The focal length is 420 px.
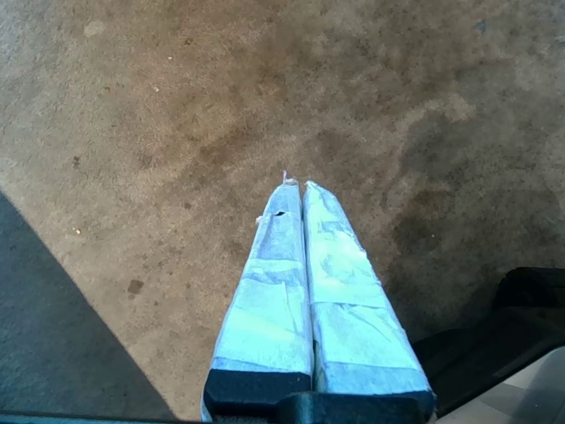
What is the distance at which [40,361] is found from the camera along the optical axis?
57.2cm

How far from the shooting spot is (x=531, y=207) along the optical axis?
558 mm

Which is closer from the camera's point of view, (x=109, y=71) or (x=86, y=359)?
(x=109, y=71)

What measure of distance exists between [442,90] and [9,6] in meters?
0.557

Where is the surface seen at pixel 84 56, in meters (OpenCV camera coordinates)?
(-0.253, -0.198, 0.515)

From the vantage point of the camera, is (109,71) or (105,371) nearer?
(109,71)

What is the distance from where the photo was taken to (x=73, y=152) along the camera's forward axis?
53.1 centimetres

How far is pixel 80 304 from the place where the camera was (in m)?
0.561

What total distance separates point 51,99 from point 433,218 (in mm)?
523

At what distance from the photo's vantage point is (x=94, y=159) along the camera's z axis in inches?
20.99

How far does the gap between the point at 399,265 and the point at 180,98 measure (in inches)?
14.27

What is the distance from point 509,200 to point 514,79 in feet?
0.502

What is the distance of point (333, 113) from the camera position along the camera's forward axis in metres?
0.534

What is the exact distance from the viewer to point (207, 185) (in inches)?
21.33

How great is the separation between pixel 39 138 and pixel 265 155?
0.980 feet

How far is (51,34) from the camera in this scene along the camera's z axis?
0.511 metres

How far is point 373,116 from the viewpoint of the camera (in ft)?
1.758

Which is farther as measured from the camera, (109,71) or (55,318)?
(55,318)

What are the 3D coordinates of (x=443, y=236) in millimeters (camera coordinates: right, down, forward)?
(212, 33, 561)

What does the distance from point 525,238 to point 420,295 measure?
156 mm

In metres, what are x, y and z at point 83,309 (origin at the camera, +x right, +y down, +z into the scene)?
(-0.280, 0.137, 0.561)
